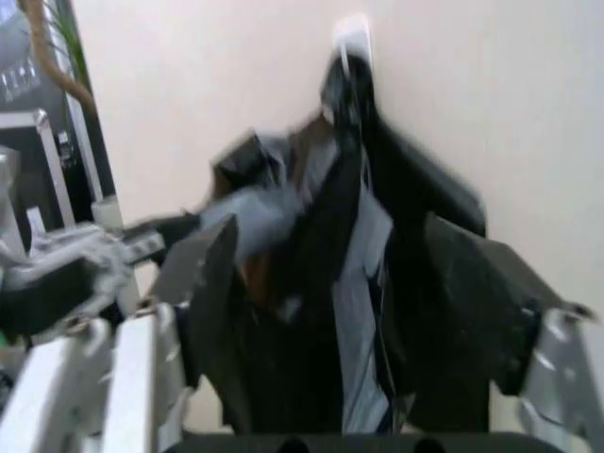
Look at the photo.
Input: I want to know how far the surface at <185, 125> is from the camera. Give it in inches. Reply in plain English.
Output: The depth of the surface at <185, 125> is 22.4 in.
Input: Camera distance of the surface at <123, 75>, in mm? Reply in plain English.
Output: The range from the camera to the surface at <123, 75> is 633 mm.
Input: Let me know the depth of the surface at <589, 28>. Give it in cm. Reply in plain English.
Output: The surface at <589, 28> sits 28.4 cm from the camera.
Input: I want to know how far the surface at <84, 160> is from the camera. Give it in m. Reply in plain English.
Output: The surface at <84, 160> has a depth from the camera of 1.215 m.
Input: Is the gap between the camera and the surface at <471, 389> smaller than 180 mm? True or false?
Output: false
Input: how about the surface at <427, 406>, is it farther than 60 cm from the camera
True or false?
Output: false
